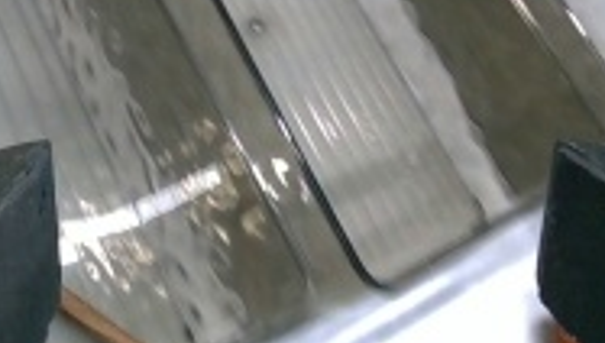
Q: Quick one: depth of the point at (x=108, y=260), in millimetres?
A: 242
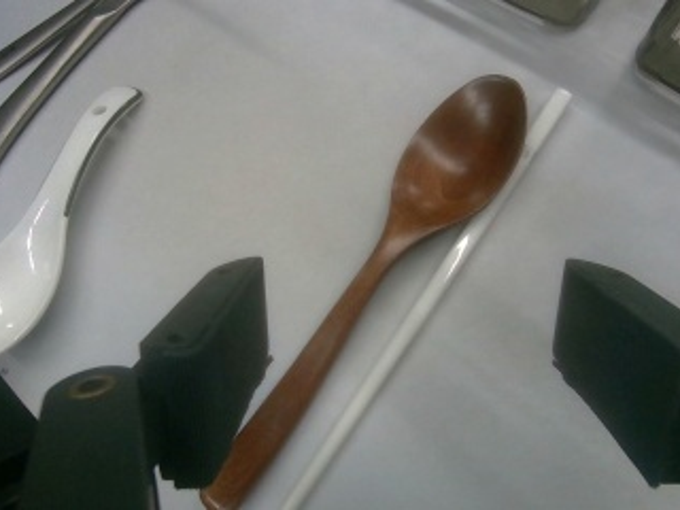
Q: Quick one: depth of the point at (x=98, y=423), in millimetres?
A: 59
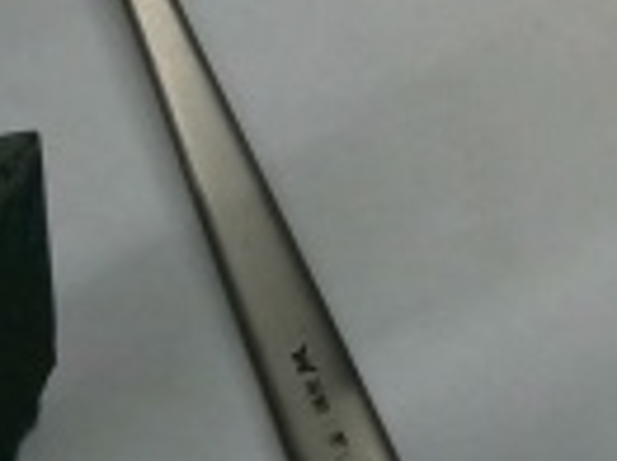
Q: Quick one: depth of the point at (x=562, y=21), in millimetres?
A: 148
